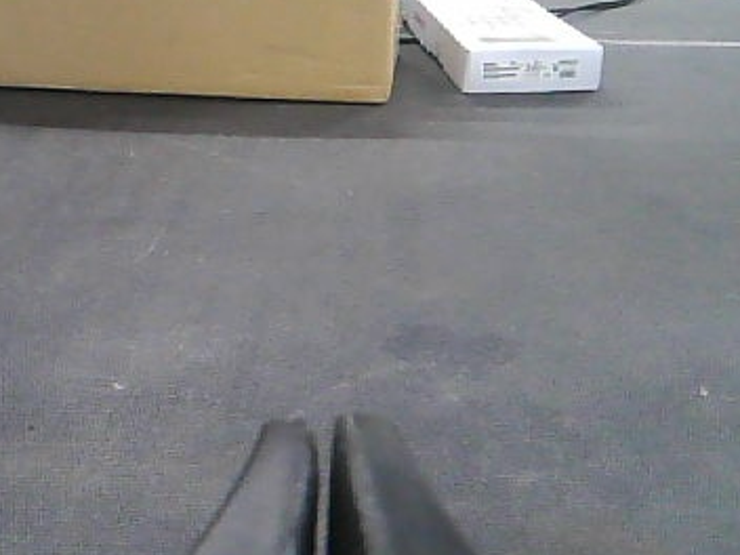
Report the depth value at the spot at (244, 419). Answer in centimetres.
47.1 centimetres
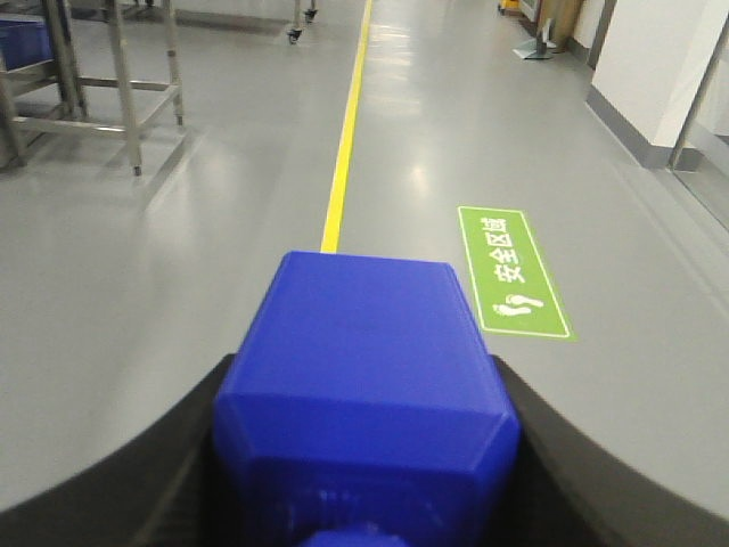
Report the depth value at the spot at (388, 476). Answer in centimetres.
8.1 centimetres
